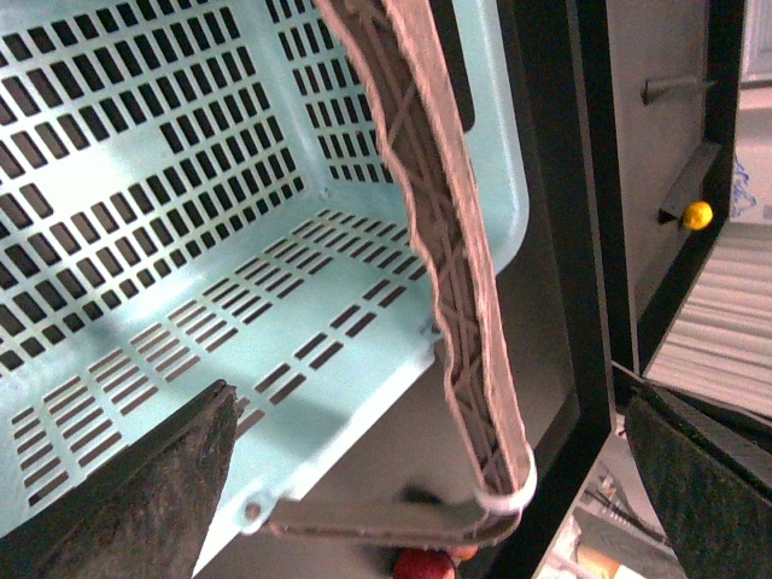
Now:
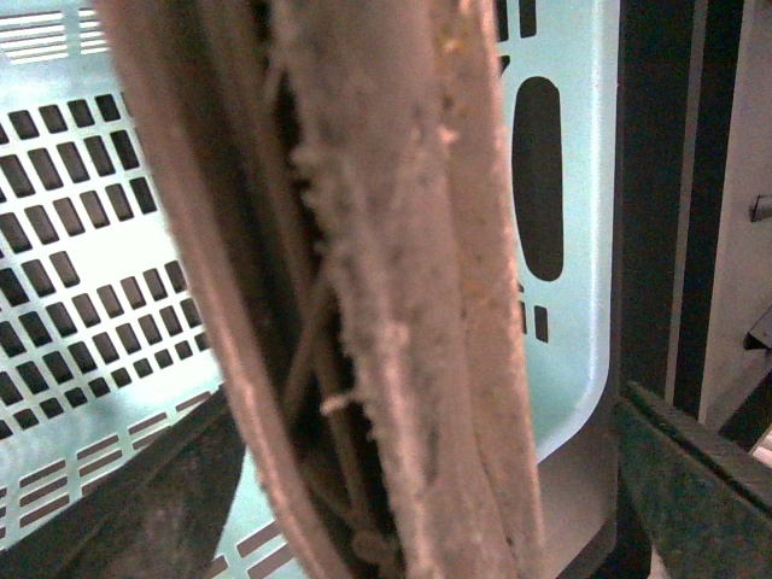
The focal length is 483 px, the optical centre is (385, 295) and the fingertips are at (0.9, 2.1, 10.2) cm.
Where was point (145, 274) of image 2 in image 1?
[111, 199]
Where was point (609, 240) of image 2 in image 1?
[506, 79]
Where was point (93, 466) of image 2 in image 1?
[107, 373]
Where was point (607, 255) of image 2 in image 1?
[507, 94]
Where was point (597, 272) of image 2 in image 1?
[502, 112]
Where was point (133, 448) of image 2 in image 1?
[139, 353]
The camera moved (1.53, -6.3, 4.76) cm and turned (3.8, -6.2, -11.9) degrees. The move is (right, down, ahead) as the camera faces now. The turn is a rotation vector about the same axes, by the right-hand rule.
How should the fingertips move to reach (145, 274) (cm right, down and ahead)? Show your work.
Same point in image 1: (111, 199)
Lens distortion: small
With the camera's turn undone = (111, 199) rotated by (-3.8, 6.2, 11.9) degrees = (200, 190)
Shift in y = 190 − 274 = -84 px
Pixels from centre = 190 − 295 = -105 px
Depth = (focal length × move down − pixels from centre × move ahead) ÷ shift = (483 × (-6.3) − (-105) × 4.76) ÷ (-84) = (-3042.9 − (-499.8)) ÷ (-84) = -2543.1 ÷ (-84) = 30.3 cm
Right of the camera ≈ -15.3 cm
Down from the camera ≈ -1.3 cm
From the fingertips = (right, down, depth) − fingertips = (-15.3, -1.3, 30.3) − (0.9, 2.1, 10.2) = (-16.2, -3.4, 20.1) cm
Would the fingertips close on that exact spot? no
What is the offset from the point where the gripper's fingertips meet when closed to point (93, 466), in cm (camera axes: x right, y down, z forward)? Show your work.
Same point in image 1: (107, 373)
Lens distortion: small
With the camera's turn undone = (107, 373) rotated by (-3.8, 6.2, 11.9) degrees = (158, 349)
Shift in y = 349 − 466 = -117 px
Pixels from centre = 349 − 295 = 54 px
Depth = (focal length × move down − pixels from centre × move ahead) ÷ shift = (483 × (-6.3) − 54 × 4.76) ÷ (-117) = (-3042.9 − 257.04) ÷ (-117) = -3299.94 ÷ (-117) = 28.2 cm
Right of the camera ≈ -17.3 cm
Down from the camera ≈ 10.1 cm
From the fingertips = (right, down, depth) − fingertips = (-17.3, 10.1, 28.2) − (0.9, 2.1, 10.2) = (-18.2, 8.0, 18.0) cm
Would the fingertips close on that exact spot? no
